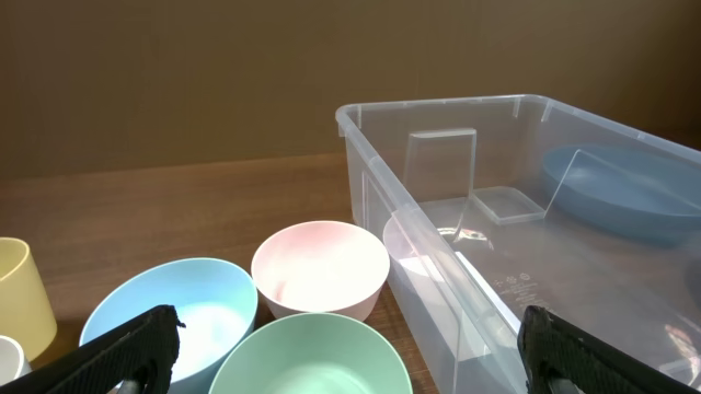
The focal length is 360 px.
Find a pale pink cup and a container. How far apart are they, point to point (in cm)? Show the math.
Pale pink cup: pixel (320, 267), depth ≈ 35.7 cm
Container: pixel (314, 354), depth ≈ 26.1 cm
Difference in the image plane ≈ 4.5 cm
Depth difference = 35.7 − 26.1 = 9.6 cm
Straight-line distance = √(difference in the image plane² + depth difference²) = √(4.5² + 9.6²) = 10.6 cm
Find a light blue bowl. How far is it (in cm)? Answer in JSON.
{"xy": [203, 285], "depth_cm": 31.3}
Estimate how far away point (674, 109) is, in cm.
73.8
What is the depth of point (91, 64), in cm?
48.4
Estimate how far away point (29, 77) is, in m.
0.477
